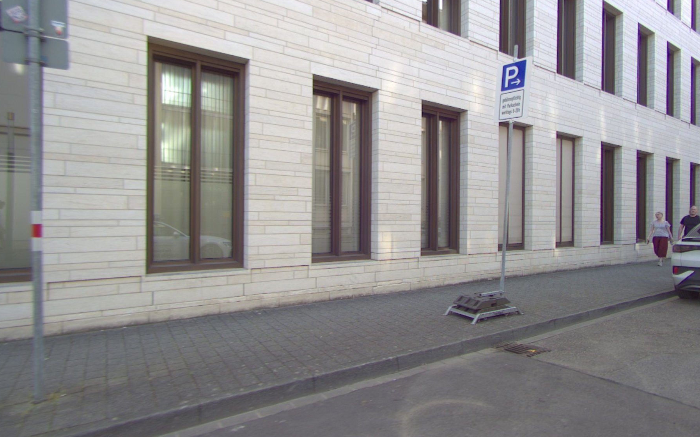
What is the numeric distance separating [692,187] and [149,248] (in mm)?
20487

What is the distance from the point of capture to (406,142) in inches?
290

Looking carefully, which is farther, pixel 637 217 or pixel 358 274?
pixel 637 217

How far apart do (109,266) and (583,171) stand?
11.6 m

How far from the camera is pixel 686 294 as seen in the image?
25.0ft

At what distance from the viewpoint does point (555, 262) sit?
10.3 m

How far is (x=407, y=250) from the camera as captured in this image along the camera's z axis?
292 inches

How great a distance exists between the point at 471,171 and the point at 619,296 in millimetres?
3606

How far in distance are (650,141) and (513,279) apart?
31.1 feet

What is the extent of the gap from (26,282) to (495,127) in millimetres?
9069

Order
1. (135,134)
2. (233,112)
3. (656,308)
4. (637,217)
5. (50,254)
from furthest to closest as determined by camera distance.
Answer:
(637,217), (656,308), (233,112), (135,134), (50,254)

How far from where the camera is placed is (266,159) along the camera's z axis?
588 cm

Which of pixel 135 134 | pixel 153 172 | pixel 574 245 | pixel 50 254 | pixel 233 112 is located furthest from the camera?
pixel 574 245

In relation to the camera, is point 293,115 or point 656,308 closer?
point 293,115

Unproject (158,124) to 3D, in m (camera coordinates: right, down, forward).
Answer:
(-2.80, -1.33, 5.64)

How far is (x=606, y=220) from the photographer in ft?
40.6

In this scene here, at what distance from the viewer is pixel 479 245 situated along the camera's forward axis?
28.2 ft

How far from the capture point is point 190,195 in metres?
5.62

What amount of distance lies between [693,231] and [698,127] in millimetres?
12618

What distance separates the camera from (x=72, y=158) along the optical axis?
4585 mm

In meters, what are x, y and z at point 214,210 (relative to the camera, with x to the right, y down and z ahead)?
(-2.11, -0.12, 6.00)

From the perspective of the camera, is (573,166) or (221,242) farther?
(573,166)

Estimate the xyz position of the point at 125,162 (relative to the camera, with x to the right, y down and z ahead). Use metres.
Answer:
(-2.84, -0.68, 4.89)
